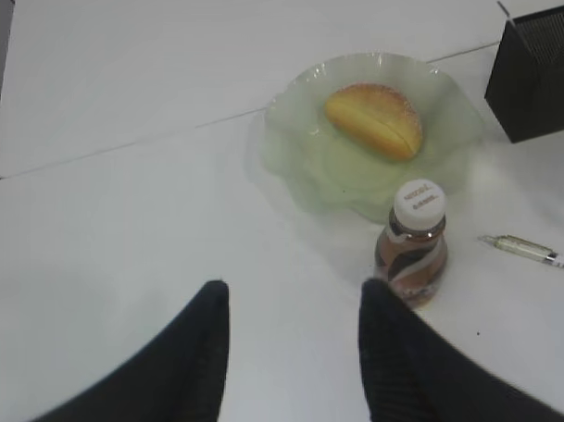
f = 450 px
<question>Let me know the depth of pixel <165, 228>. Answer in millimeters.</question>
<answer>504 mm.</answer>
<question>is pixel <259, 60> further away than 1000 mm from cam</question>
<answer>No.</answer>
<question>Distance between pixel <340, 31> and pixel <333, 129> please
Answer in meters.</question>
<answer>0.172 m.</answer>
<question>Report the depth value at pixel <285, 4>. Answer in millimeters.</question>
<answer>651 mm.</answer>
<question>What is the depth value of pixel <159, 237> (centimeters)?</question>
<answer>49.9 cm.</answer>
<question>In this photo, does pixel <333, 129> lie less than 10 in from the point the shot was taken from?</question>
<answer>No.</answer>
